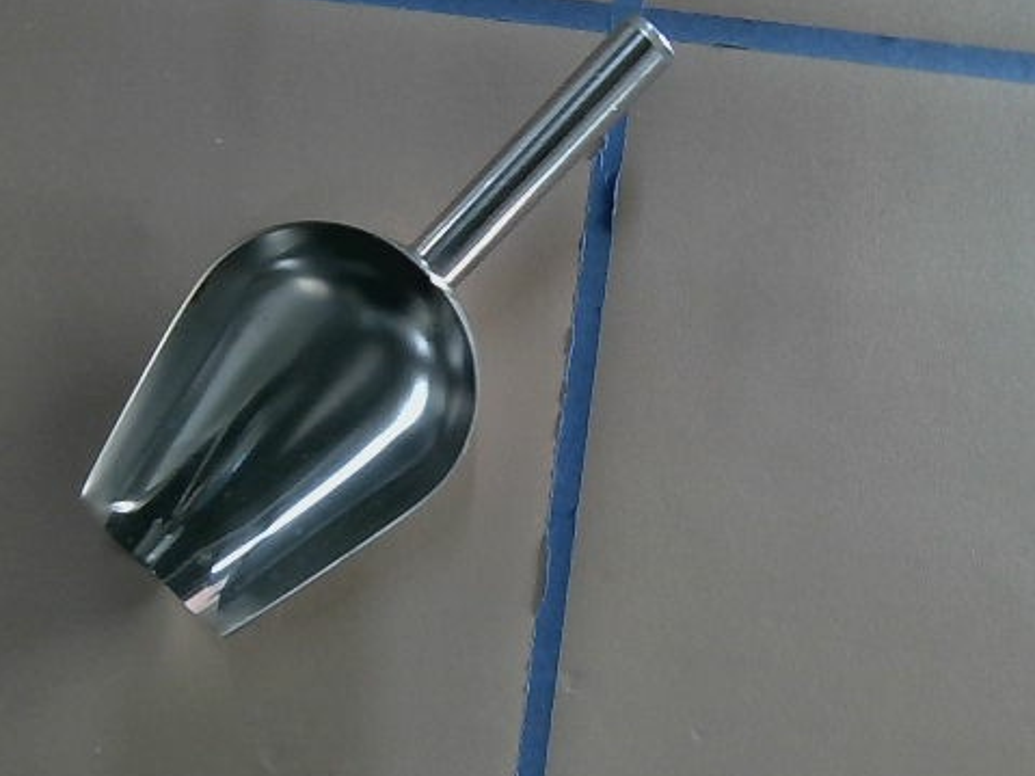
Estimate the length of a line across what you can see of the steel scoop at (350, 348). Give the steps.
Actual size: about 23.5 cm
Endpoints: (147, 566), (652, 26)
Size in the image = sqrt((652 - 147)^2 + (566 - 26)^2) = 739 px
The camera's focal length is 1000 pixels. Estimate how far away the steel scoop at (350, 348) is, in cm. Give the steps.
Depth = focal length * actual size / size in the image = 1000 * 23.5 / 739 = 31.8 cm
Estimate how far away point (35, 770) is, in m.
0.358
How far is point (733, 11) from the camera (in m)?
0.339
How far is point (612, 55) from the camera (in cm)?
28.7
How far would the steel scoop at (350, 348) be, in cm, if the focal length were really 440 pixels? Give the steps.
Depth = focal length * actual size / size in the image = 440 * 23.5 / 739 = 14.0 cm
